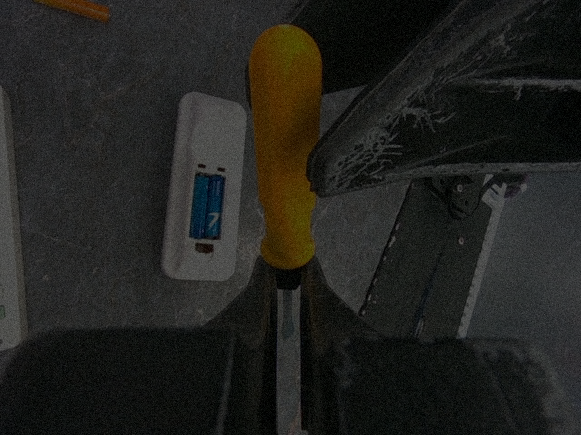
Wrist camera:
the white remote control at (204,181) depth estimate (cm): 24.3
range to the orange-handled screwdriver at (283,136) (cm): 8.8
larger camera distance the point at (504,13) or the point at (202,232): point at (202,232)
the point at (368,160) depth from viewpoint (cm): 8.0
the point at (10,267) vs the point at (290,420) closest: point at (10,267)
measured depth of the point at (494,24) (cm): 6.7
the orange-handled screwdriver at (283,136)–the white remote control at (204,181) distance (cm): 16.5
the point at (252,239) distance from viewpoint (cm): 27.3
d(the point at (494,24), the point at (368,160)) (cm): 3.5
